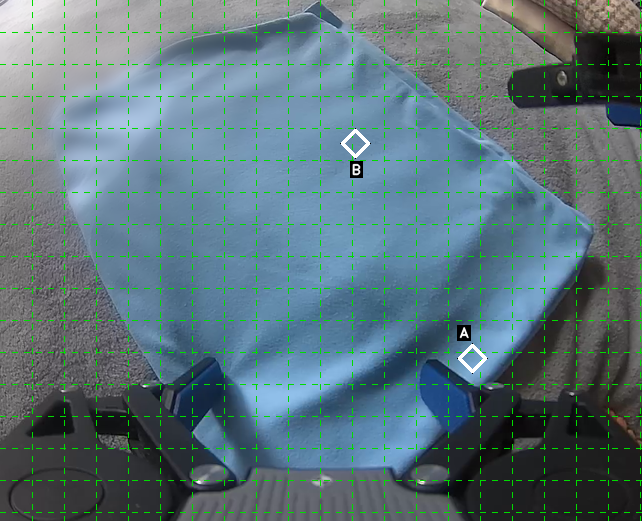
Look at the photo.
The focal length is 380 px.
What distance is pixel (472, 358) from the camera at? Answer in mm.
Roughly 151 mm
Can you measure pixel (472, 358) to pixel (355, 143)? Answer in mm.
Roughly 124 mm
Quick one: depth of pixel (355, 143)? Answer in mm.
Roughly 196 mm
